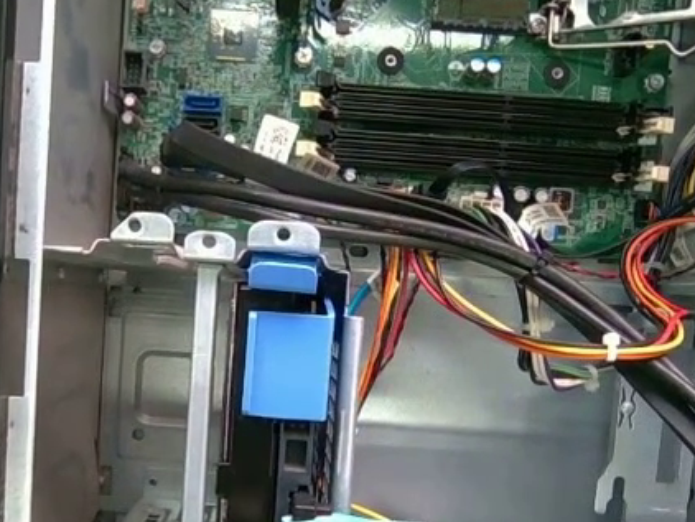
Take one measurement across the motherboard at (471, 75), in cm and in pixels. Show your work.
Physical size ≈ 24.2 cm
Edge pixels: (126, 4), (670, 117)
Apparent size = √((670 - 126)² + (117 - 4)²) = 556 px
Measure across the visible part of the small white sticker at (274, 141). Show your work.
Physical size ≈ 1.4 cm
Edge pixels: (268, 157), (283, 119)
Apparent size = √((283 - 268)² + (157 - 119)²) = 41 px
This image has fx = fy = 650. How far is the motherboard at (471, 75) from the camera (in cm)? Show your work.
Distance from the camera = focal length × physical size / apparent size = 650 × 24.2 / 556 = 28.3 cm
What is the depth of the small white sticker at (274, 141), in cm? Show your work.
Distance from the camera = focal length × physical size / apparent size = 650 × 1.4 / 41 = 22.2 cm
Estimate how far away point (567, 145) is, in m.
0.291
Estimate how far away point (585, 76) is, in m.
0.291
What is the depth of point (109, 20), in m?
0.278
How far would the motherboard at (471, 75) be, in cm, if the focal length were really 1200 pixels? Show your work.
Distance from the camera = focal length × physical size / apparent size = 1200 × 24.2 / 556 = 52.2 cm
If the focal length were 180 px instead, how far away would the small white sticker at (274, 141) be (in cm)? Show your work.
Distance from the camera = focal length × physical size / apparent size = 180 × 1.4 / 41 = 6.1 cm
